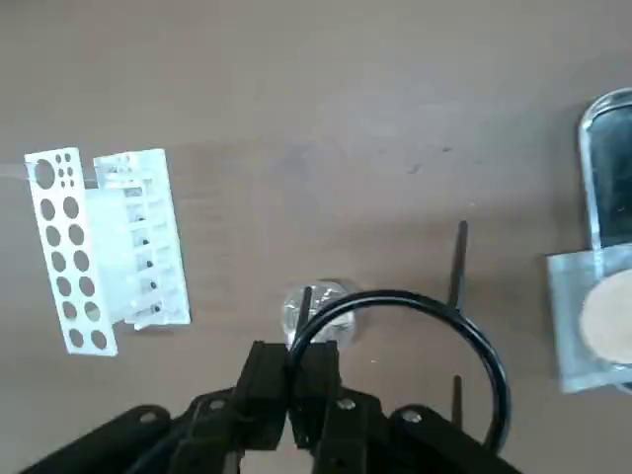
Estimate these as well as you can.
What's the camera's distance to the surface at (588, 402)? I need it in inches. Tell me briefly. Around 14.5 inches.
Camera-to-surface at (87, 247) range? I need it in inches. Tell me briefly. Its depth is about 15.5 inches.
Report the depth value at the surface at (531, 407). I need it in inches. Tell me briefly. The camera is 15.1 inches from the surface at (531, 407).
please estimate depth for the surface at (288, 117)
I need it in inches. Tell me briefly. It's roughly 15.9 inches from the lens.
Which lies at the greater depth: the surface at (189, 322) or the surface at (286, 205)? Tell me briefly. That would be the surface at (189, 322).
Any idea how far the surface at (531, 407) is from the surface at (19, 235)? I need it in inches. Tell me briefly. Looks like 27.6 inches.
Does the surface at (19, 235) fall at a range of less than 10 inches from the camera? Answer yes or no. No.
